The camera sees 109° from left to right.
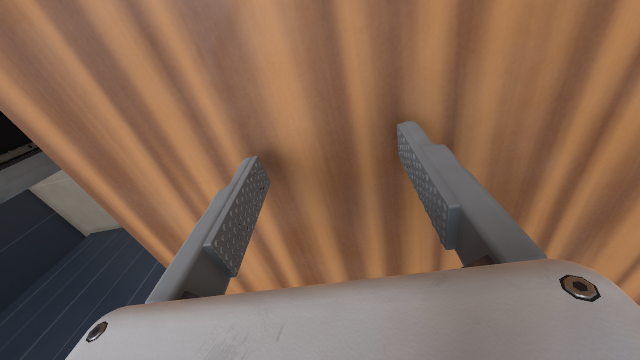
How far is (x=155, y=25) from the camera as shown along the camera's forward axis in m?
0.119

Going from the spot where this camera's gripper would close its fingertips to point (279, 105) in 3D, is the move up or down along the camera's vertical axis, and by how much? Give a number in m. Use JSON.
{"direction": "up", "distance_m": 0.028}

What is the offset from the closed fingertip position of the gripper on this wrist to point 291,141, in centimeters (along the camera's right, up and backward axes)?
(-2.4, 0.9, -0.8)

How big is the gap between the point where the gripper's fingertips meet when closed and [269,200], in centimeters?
6.8

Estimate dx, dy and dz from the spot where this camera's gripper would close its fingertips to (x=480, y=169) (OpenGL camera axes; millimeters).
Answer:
(106, -9, -15)

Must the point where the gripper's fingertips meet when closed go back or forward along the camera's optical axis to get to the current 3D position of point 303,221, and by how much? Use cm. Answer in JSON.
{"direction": "forward", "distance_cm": 5.0}

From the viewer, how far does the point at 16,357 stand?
938 mm

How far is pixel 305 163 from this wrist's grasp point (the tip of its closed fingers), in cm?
2.4

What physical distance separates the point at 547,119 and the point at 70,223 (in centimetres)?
235.7

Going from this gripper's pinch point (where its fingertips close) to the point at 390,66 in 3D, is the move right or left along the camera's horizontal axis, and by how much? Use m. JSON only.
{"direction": "right", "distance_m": 0.033}

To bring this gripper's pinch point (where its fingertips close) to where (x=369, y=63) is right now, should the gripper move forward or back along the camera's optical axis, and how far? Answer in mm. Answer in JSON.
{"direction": "back", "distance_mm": 20}

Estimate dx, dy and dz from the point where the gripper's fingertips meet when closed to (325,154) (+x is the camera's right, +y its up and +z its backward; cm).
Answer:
(-0.1, 0.1, -1.3)

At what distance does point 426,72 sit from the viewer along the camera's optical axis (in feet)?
0.414

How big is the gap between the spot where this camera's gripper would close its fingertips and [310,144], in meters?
0.016

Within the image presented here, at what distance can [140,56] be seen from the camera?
127 mm

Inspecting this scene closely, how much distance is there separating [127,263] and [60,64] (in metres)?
1.518

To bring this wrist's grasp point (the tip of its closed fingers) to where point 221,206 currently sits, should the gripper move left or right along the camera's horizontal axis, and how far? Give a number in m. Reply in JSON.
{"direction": "left", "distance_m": 0.050}

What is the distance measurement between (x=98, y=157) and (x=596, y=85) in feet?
1.039

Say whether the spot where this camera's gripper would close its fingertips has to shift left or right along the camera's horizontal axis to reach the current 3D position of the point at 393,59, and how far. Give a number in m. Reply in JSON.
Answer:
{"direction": "right", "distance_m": 0.034}

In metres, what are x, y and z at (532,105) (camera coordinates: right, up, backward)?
(0.124, 0.043, -0.134)
